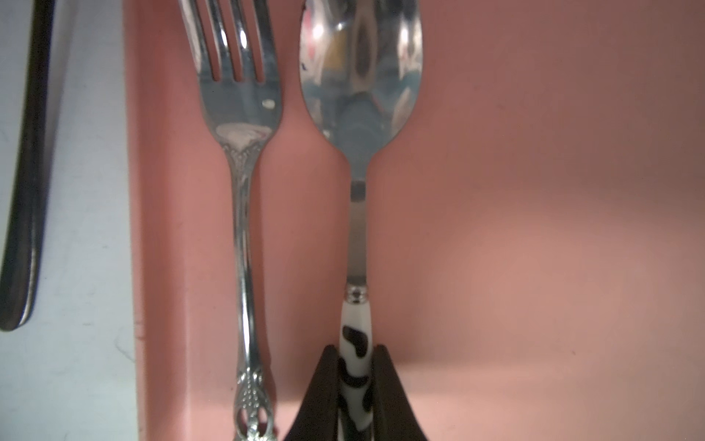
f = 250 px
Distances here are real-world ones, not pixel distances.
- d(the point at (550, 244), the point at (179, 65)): 0.146m
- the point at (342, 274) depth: 0.093m
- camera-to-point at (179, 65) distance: 0.080m
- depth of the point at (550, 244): 0.097m
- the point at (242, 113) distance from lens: 0.082m
